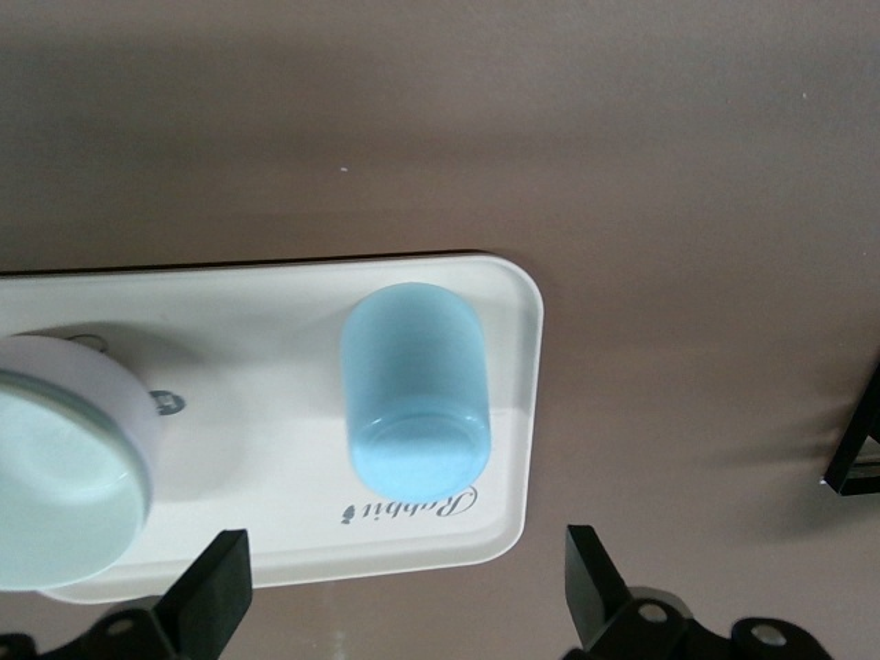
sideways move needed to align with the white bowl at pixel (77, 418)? Left: 13.8 cm.
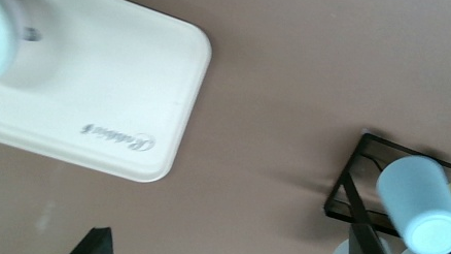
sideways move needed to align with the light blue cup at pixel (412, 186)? Right: 16.8 cm.
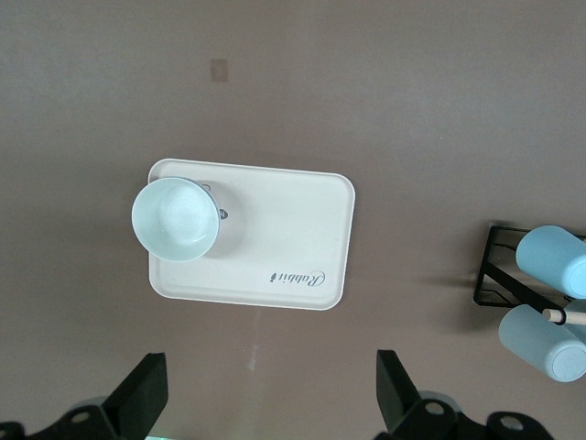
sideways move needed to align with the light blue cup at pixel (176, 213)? Left: 16.6 cm.
